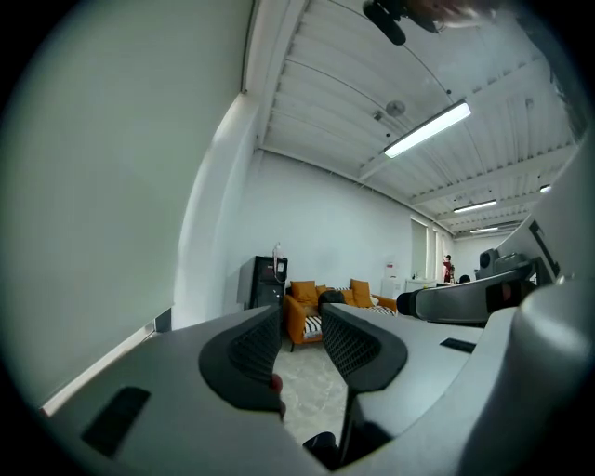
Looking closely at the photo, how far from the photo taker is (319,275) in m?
2.069

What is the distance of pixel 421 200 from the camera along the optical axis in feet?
8.470

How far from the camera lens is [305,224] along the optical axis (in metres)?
2.082

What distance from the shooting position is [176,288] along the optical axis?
66.9 cm

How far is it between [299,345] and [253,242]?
1.422 m

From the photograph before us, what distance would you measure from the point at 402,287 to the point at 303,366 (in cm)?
267.2

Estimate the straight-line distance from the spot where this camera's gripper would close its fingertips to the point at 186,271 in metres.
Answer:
0.929

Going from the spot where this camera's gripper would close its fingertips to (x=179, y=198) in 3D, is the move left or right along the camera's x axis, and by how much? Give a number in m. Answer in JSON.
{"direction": "left", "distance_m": 0.658}

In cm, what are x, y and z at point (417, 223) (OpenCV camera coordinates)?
(337.2, -39.3, 324.8)

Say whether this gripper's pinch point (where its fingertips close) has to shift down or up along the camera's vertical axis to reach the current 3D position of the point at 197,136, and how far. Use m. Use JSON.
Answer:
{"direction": "up", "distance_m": 0.636}

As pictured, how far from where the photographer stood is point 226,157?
0.857 m

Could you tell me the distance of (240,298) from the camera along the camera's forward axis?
1.648 metres

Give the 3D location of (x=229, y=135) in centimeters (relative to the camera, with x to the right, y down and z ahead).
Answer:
(-52.9, -78.5, 87.0)

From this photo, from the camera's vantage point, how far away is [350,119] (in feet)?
4.581

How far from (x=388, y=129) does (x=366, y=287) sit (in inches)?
95.11

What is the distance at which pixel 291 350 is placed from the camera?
129.0 centimetres

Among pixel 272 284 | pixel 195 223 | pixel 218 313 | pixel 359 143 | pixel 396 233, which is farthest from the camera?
pixel 396 233

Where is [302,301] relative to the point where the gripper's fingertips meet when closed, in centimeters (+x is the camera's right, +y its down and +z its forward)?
(4.7, 78.0, 161.1)

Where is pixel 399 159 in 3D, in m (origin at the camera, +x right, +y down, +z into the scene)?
(1.671, -1.295, 1.850)

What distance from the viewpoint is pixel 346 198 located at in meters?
2.394

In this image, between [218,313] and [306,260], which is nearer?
[218,313]

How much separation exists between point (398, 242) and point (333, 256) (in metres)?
1.814

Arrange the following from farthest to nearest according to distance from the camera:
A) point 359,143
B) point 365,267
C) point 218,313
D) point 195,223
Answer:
point 365,267 > point 359,143 > point 218,313 > point 195,223

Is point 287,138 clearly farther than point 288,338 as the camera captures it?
Yes

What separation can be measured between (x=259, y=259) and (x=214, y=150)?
111.9cm

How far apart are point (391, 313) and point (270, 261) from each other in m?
1.928
